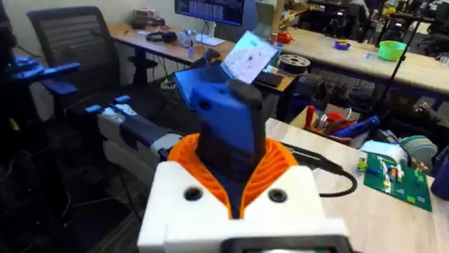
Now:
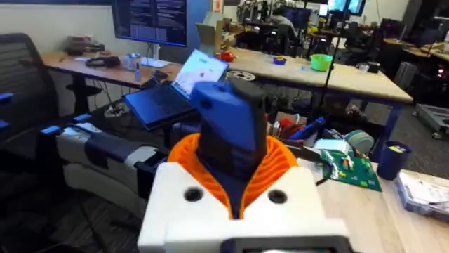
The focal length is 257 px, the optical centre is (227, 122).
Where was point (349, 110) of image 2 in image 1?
[417, 108]
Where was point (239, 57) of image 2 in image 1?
[297, 39]
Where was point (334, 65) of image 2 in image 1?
[407, 54]
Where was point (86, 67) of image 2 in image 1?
[146, 41]
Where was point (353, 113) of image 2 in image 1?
[422, 111]
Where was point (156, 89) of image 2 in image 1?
[203, 69]
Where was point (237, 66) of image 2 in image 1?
[293, 49]
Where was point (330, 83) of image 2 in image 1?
[397, 76]
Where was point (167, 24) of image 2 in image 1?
[224, 2]
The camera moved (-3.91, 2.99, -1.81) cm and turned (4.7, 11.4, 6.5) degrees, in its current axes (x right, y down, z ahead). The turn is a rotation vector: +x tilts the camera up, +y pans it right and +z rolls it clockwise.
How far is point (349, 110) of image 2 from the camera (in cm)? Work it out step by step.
In image 1: (417, 108)
Lens distortion: small
Corrected for the turn = (417, 108) rotated by (-4.7, -11.4, -6.5) degrees = (346, 113)
Parallax in x = 346 - 349 = -3 px, too small to triangulate
Estimated depth ≈ 268.7 cm
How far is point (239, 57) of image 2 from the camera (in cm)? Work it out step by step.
In image 1: (297, 39)
Lens distortion: small
Corrected for the turn = (297, 39) rotated by (-4.7, -11.4, -6.5) degrees = (235, 60)
Parallax in x = 235 - 239 = -4 px, too small to triangulate
Estimated depth ≈ 264.3 cm
